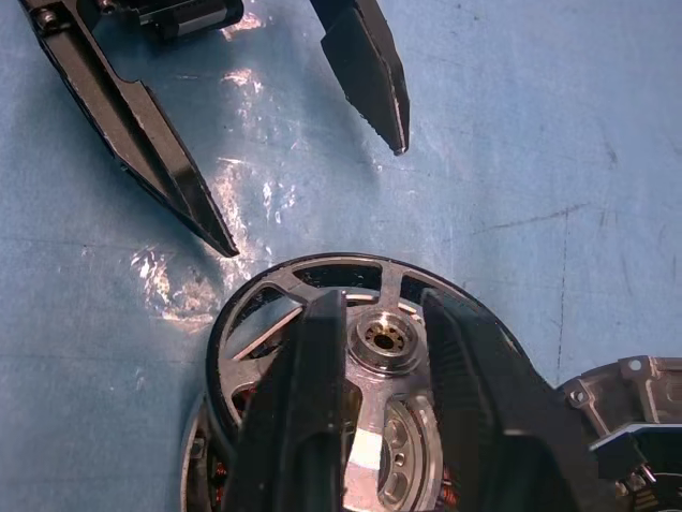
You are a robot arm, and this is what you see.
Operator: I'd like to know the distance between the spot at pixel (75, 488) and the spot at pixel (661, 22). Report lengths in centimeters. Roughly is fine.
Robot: Around 44 centimeters.
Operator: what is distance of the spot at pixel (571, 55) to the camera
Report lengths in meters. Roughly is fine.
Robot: Roughly 0.26 meters.
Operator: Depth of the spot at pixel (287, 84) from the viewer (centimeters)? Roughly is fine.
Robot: Around 18 centimeters.
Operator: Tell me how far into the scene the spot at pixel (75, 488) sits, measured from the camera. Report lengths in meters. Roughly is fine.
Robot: Somewhere near 0.12 meters.
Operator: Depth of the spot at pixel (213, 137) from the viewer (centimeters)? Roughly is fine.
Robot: The camera is 16 centimeters from the spot at pixel (213, 137).
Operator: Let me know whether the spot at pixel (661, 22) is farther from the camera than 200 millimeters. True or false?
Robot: true
